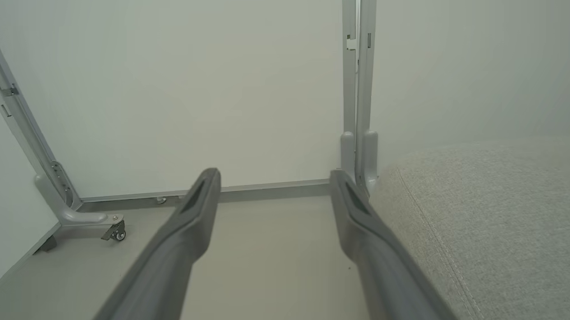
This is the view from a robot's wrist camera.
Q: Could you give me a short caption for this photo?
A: Gripper facing pale framed panels
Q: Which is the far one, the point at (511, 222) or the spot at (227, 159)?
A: the spot at (227, 159)
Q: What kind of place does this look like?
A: It looks like an indoor space closed off by pale upright panels.
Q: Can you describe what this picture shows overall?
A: Two grey gripper fingers reach into view above a pale floor. Ahead of them stand large, plain whitish panels in grey metal frames, with a caster visible at the foot of one on the left. On the right is a rounded piece covered in light grey fabric.
